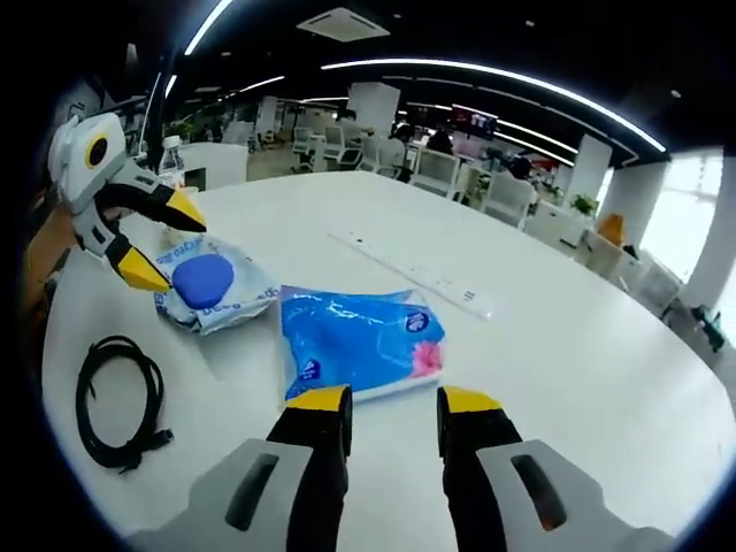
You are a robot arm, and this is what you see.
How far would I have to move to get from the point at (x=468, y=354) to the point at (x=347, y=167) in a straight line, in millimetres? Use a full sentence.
The estimated distance from the point at (x=347, y=167) to the point at (x=468, y=354) is 3558 mm.
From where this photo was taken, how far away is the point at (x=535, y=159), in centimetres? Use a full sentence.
Along the camera's viewing axis, the point at (x=535, y=159) is 411.4 cm out.
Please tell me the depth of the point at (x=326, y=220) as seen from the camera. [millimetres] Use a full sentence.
The point at (x=326, y=220) sits 464 mm from the camera.
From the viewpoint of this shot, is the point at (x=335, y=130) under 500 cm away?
Yes
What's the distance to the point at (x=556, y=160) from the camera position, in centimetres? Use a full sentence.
In this image, the depth of the point at (x=556, y=160) is roughly 393.2 cm.
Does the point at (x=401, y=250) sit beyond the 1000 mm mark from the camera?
No
